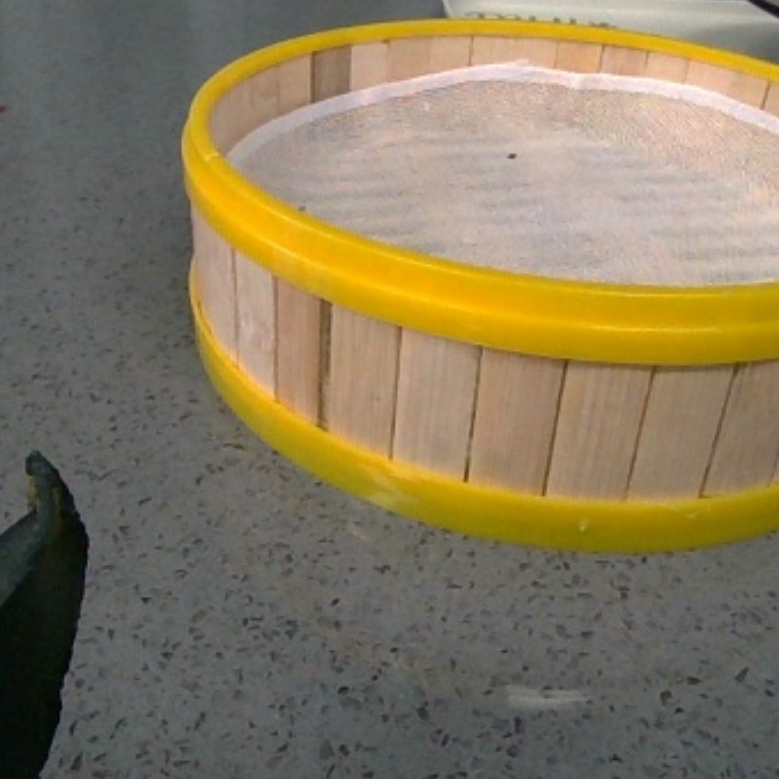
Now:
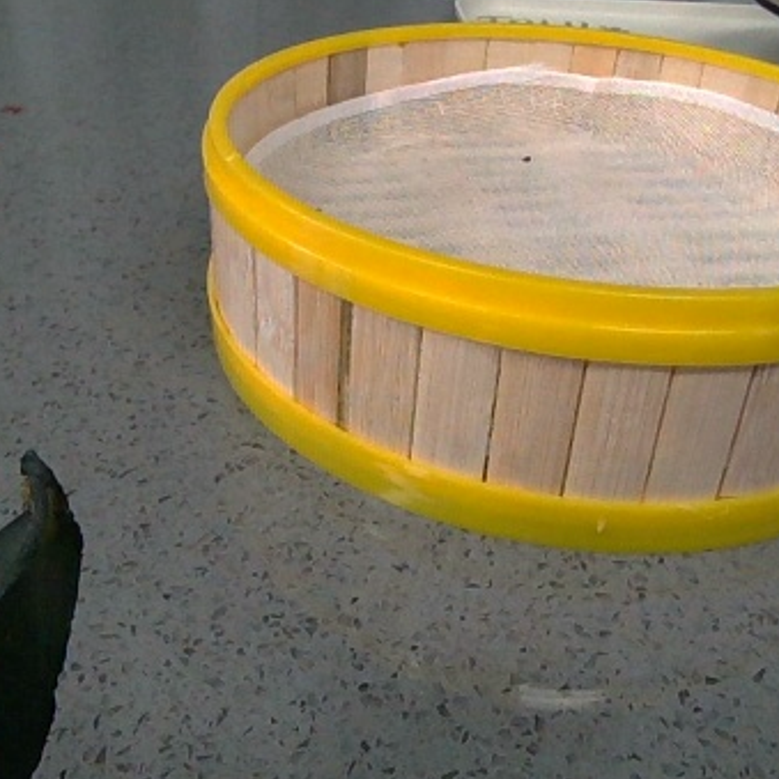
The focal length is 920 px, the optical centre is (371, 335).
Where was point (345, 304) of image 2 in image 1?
[325, 304]
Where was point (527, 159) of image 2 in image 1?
[512, 156]
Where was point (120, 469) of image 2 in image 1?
[100, 471]
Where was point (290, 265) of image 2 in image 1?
[270, 265]
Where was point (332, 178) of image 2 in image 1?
[315, 176]
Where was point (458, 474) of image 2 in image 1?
[440, 474]
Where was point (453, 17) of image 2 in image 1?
[441, 13]
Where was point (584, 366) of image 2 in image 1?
[565, 365]
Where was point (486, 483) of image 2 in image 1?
[467, 483]
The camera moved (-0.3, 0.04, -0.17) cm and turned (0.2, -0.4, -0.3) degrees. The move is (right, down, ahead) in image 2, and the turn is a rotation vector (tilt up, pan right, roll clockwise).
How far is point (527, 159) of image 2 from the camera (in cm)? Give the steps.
Match in image 1: (512, 156)
Lens distortion: small
Corrected for the turn = (512, 156) rotated by (-0.2, 0.4, 0.3) degrees = (519, 160)
Shift in x = 519 - 527 = -8 px, too small to triangulate
Depth: about 34.3 cm
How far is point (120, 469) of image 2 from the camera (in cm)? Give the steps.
Match in image 1: (100, 471)
Lens distortion: small
Corrected for the turn = (100, 471) rotated by (-0.2, 0.4, 0.3) degrees = (106, 473)
Shift in x = 106 - 120 = -14 px
Pixels from centre = 106 - 371 = -265 px
Depth = (focal length * move right - pixels from centre * move ahead) / shift = (920 * (-0.3) - (-265) * (-0.17)) / (-14) = (-276 - 45.05) / (-14) = -321.05 / (-14) = 22.9 cm
